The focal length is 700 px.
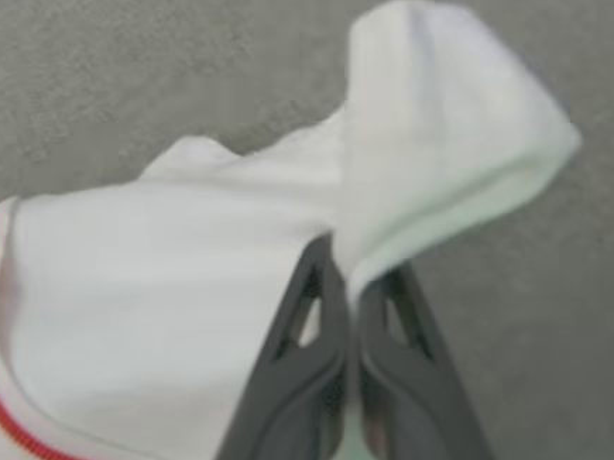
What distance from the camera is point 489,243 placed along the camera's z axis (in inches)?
6.51

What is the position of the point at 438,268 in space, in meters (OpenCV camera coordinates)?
(0.032, 0.009, 0.168)

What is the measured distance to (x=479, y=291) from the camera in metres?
0.16

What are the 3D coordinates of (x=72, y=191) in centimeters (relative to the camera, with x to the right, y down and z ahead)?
(-6.9, -1.2, 20.7)

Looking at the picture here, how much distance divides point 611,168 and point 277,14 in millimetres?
102

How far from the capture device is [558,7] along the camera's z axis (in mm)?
174

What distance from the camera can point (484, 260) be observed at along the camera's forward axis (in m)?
0.17

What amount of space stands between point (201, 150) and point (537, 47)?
0.09 metres

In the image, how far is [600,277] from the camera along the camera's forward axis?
15.6 cm

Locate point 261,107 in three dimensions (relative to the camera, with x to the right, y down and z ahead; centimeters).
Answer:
(-1.2, -3.4, 19.4)

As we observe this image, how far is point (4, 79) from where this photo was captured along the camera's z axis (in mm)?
226

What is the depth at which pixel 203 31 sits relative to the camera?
206 mm

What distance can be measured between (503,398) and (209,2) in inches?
5.52

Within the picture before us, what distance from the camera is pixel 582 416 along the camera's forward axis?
152mm

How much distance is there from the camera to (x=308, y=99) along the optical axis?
190 millimetres
